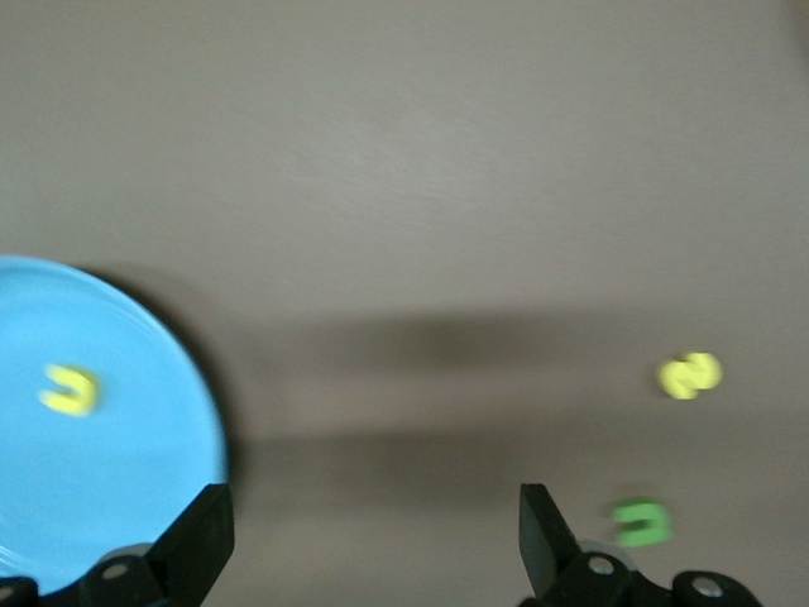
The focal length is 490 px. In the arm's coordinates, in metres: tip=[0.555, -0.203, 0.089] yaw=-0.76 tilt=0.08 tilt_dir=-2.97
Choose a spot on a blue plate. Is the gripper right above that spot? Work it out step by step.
Blue plate: at (96, 481)
Where the gripper would land: (397, 397)
Offset right in the picture ≈ -0.166 m
Offset up in the picture ≈ -0.043 m
Picture right, in the arm's axes = (cos(yaw), sin(yaw)) = (cos(-0.76), sin(-0.76)) = (0.725, -0.689)
Picture up, in the arm's axes = (-sin(yaw), cos(yaw)) = (0.689, 0.725)
Move = offset right * picture right + offset up * picture up = -0.166 * (0.725, -0.689) + (-0.043) * (0.689, 0.725) = (-0.150, 0.083) m
Goal = tip + move = (0.555, -0.203) + (-0.150, 0.083) = (0.405, -0.120) m
Length of the move = sqrt((-0.150)^2 + 0.083^2) = 0.171 m
Lined up (within 0.02 m)? 0.171 >= 0.02, so no
